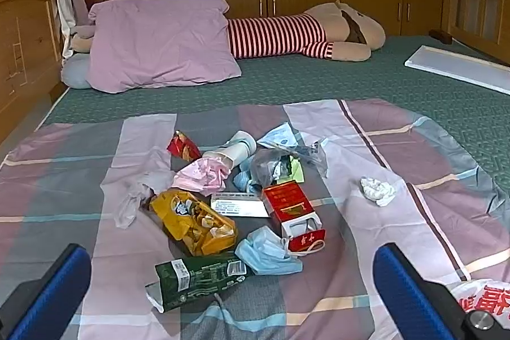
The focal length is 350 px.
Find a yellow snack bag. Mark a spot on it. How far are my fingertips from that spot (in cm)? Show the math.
Where the fingertips would meet: pixel (230, 240), depth ≈ 13.1 cm
Yellow snack bag: pixel (194, 222), depth ≈ 45.6 cm
Ahead = object depth - fingertip depth = 45.6 - 13.1 = 32.5 cm
Right of the fingertips ≈ -4.8 cm
Down from the fingertips ≈ 6.1 cm
Straight-line distance = sqrt(ahead^2 + right^2 + down^2) = sqrt(32.5^2 + (-4.8)^2 + 6.1^2) = 33.4 cm
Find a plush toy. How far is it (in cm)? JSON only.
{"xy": [301, 38], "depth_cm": 127.6}
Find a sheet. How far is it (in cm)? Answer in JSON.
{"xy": [143, 256], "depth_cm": 46.7}
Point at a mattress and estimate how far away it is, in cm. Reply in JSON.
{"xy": [443, 103], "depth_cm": 88.3}
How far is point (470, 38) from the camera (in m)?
1.465
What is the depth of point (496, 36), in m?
1.267
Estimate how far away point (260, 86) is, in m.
1.036
